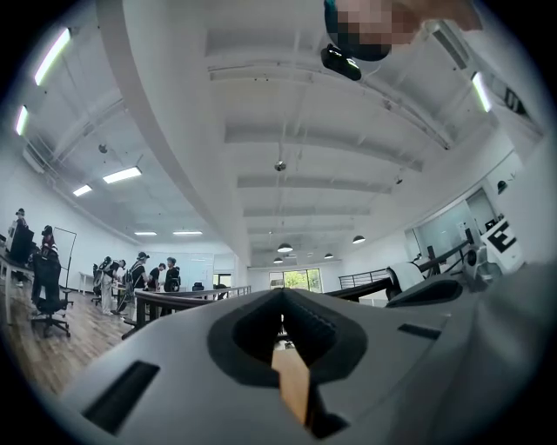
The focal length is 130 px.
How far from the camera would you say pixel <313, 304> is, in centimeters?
About 7.4cm.
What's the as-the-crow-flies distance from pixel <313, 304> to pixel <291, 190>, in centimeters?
Roughly 372.3cm.
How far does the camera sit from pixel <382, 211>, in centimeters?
It's roughly 427.7cm from the lens.
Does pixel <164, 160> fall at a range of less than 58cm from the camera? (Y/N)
N
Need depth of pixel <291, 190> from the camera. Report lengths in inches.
That's 144.0in.
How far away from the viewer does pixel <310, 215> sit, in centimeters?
Roughly 454.2cm from the viewpoint.
